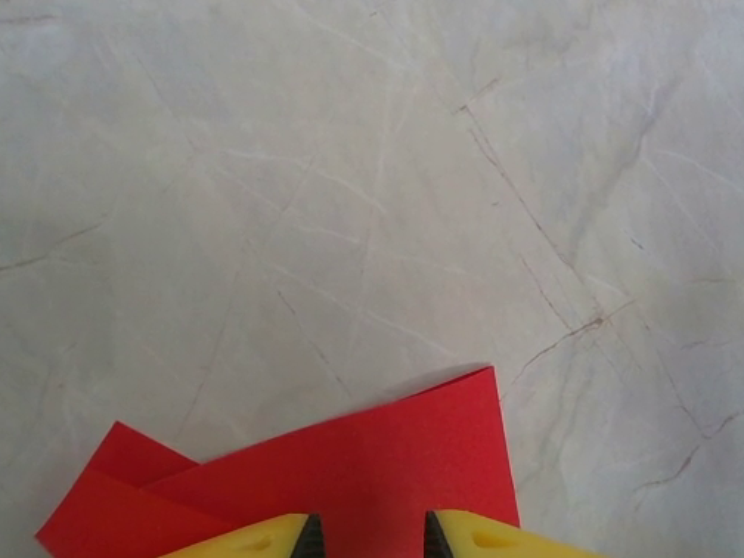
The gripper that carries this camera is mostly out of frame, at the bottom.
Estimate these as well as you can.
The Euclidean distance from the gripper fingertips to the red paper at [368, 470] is 1.2cm.
